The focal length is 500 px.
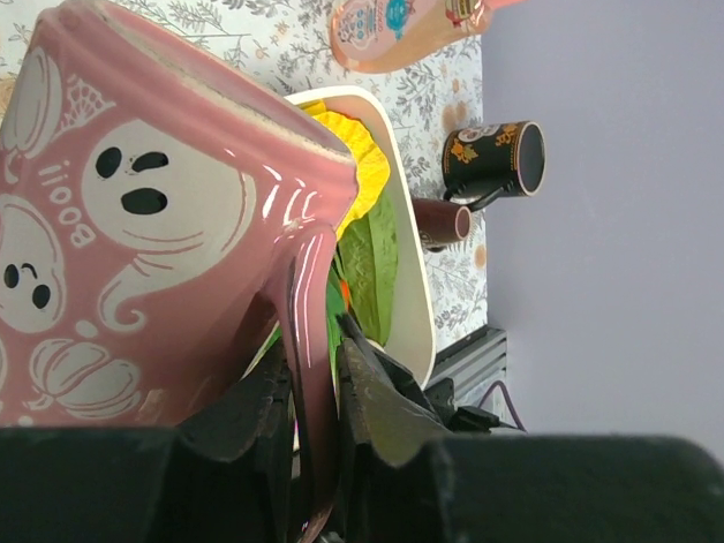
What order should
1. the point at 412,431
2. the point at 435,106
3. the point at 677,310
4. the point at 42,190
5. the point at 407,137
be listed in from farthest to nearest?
1. the point at 677,310
2. the point at 435,106
3. the point at 407,137
4. the point at 42,190
5. the point at 412,431

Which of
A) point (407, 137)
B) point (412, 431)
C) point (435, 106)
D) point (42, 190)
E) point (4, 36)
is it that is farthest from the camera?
point (435, 106)

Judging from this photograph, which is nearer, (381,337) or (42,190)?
(42,190)

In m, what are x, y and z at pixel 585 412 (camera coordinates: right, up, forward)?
(0.388, -0.246, 0.893)

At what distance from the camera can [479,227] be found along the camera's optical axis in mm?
845

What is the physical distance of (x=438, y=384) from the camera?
763 millimetres

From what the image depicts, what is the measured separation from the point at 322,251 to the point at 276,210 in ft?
0.049

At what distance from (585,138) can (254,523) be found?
860 millimetres

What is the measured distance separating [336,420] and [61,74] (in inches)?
3.52

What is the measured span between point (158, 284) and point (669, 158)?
0.816 metres

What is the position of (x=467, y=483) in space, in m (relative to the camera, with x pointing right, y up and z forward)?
(0.007, -0.014, 0.032)

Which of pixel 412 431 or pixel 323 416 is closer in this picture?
pixel 412 431

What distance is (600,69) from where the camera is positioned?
2.535ft

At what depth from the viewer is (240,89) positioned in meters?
0.124

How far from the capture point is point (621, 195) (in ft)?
2.589

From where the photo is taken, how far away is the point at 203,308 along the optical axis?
106mm

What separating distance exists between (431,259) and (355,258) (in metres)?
0.240

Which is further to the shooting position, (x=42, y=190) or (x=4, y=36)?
(x=4, y=36)

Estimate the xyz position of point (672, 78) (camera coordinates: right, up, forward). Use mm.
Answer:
(428, 266, 720)

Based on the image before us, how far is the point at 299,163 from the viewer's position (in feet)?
0.344

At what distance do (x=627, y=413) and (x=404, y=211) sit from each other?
583 mm

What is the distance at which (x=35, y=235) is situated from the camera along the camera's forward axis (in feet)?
0.328

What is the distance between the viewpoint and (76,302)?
0.331 feet
